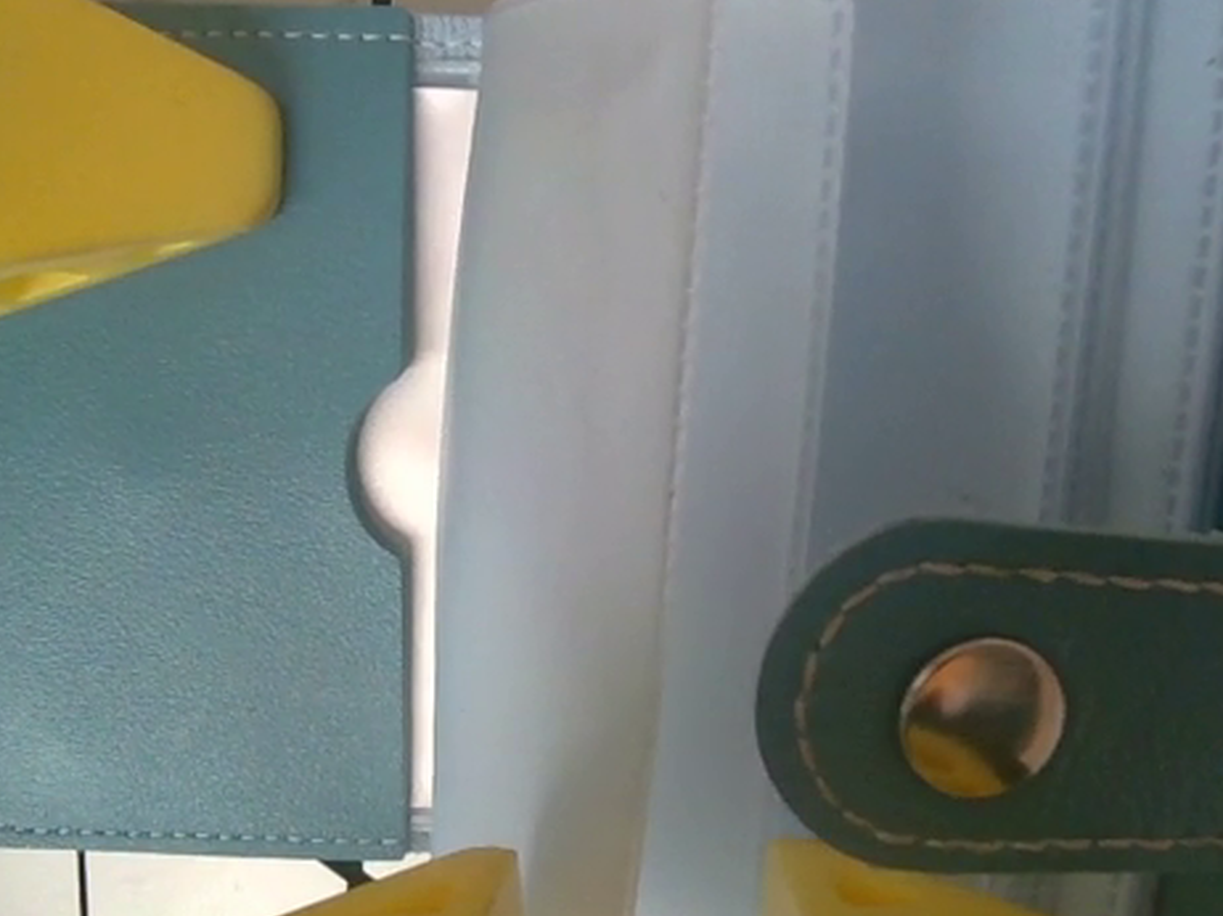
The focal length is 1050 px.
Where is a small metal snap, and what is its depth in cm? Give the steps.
Location: (986, 705)
Edge pixels: (923, 777), (1041, 659)
Apparent span = √((1041 - 923)² + (777 - 659)²) = 167 px
True span ≈ 1.0 cm
Depth = focal length · true span / apparent span = 1050 · 1.0 / 167 = 6.3 cm
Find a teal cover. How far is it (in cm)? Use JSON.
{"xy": [176, 618], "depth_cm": 12.9}
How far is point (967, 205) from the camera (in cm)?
8.5
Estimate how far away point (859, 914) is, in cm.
7.5
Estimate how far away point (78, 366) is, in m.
0.124
